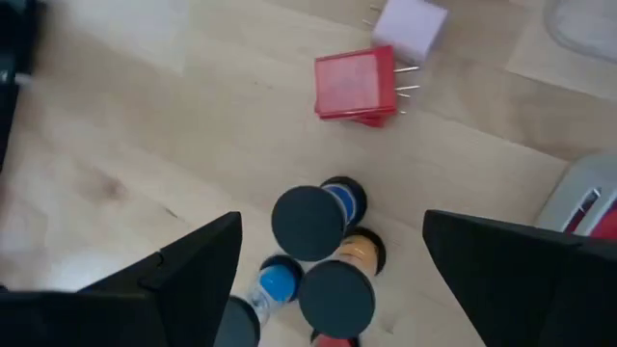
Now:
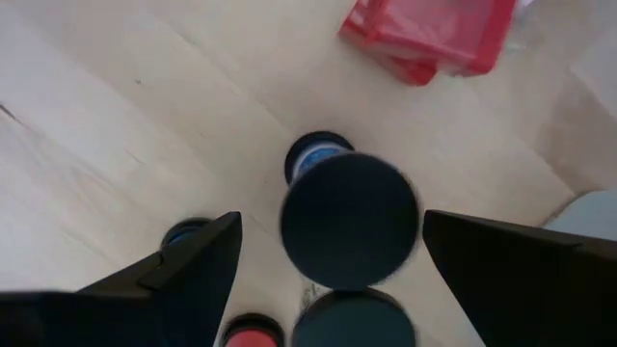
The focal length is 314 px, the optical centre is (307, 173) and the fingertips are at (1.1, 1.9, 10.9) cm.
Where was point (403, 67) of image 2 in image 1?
[361, 122]
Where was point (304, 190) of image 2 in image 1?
[278, 209]
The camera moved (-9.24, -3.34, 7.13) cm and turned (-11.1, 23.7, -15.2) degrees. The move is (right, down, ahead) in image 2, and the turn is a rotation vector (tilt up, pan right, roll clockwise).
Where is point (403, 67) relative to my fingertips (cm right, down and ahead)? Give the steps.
Match in image 1: (361, 122)
Lens distortion: small
Without the rotation = (361, 122) rotated by (11.1, -23.7, 15.2) degrees = (251, 55)
Disparity in x = 251 - 403 = -152 px
Pixels from centre = 251 - 307 = -56 px
Depth = (focal length * move right - pixels from centre * move ahead) / disparity = (314 * (-9.24) - (-56) * 7.13) / (-152) = (-2901.36 - (-399.28)) / (-152) = -2502.08 / (-152) = 16.5 cm
Right of the camera = (x - centre x) * depth / focal length = (403 - 307) * 16.5 / 314 = 5.0 cm
Down from the camera = (y - centre y) * depth / focal length = (67 - 173) * 16.5 / 314 = -5.6 cm
Offset = (right, down, depth) - fingertips = (5.0, -5.6, 16.5) - (1.1, 1.9, 10.9) = (3.9, -7.5, 5.6) cm
Between the fingers? no
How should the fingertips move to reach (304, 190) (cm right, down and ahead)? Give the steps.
Match in image 1: (278, 209)
Lens distortion: small
Without the rotation = (278, 209) rotated by (11.1, -23.7, 15.2) degrees = (133, 119)
Disparity in x = 133 - 304 = -171 px
Pixels from centre = 133 - 307 = -174 px
Depth = (focal length * move right - pixels from centre * move ahead) / disparity = (314 * (-9.24) - (-174) * 7.13) / (-171) = (-2901.36 - (-1240.62)) / (-171) = -1660.74 / (-171) = 9.7 cm
Right of the camera = (x - centre x) * depth / focal length = (304 - 307) * 9.7 / 314 = -0.1 cm
Down from the camera = (y - centre y) * depth / focal length = (190 - 173) * 9.7 / 314 = 0.5 cm
Offset = (right, down, depth) - fingertips = (-0.1, 0.5, 9.7) - (1.1, 1.9, 10.9) = (-1.2, -1.4, -1.2) cm
Between the fingers? maybe
